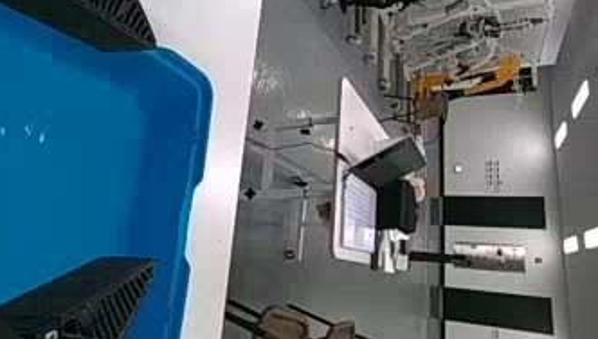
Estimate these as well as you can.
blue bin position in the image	(78, 145)
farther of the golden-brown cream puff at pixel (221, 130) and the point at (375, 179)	golden-brown cream puff not found
